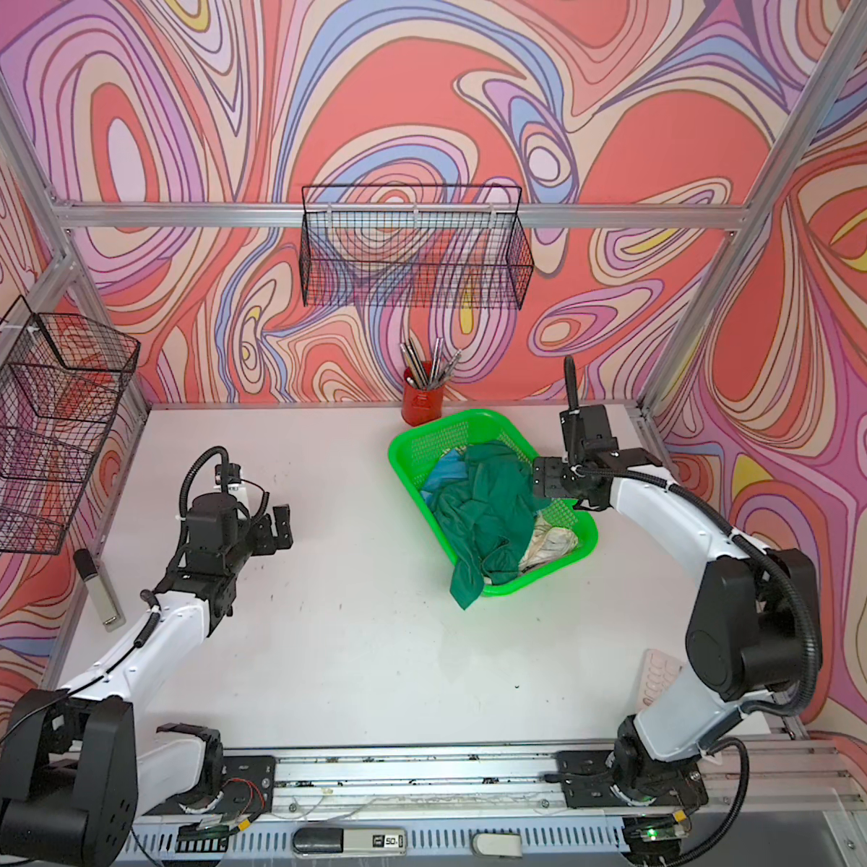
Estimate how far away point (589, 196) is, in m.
0.935
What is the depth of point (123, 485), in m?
1.108
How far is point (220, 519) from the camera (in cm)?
67.0
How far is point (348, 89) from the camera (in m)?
0.813
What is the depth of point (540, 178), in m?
0.915
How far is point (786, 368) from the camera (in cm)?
85.7
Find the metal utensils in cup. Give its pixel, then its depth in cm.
(426, 376), 118.1 cm
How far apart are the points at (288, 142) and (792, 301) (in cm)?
85.6
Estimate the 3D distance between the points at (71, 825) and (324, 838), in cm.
36.6
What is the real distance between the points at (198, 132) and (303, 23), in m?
0.227
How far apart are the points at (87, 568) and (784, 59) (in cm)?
136.2
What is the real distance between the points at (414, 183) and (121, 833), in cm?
96.3
